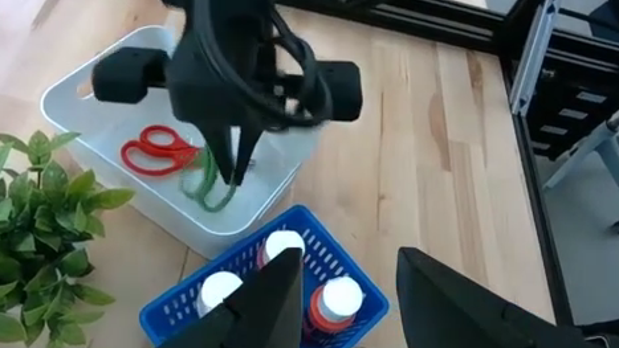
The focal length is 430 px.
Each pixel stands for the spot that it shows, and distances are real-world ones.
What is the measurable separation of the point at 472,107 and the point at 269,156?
286mm

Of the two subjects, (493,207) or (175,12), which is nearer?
(493,207)

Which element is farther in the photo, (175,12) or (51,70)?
(175,12)

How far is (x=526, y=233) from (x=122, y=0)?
0.539 metres

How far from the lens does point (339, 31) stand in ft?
1.889

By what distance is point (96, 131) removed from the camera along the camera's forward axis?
15.60 inches

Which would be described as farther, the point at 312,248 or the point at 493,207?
the point at 493,207

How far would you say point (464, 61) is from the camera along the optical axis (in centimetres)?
60.0

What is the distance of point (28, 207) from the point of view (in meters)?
0.242

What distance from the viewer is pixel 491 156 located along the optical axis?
51.5 cm

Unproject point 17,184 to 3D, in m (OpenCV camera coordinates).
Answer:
(-0.161, 0.006, 0.237)

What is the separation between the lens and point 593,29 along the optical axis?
0.670 meters

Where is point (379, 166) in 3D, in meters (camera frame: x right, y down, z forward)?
(0.077, -0.008, 0.472)

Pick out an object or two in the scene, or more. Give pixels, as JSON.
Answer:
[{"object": "white bin", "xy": [113, 110]}]

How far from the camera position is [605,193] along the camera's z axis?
1.677 meters

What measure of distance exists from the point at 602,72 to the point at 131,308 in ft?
2.278

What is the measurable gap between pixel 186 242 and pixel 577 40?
626 mm

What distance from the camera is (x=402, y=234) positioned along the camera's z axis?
1.418 ft
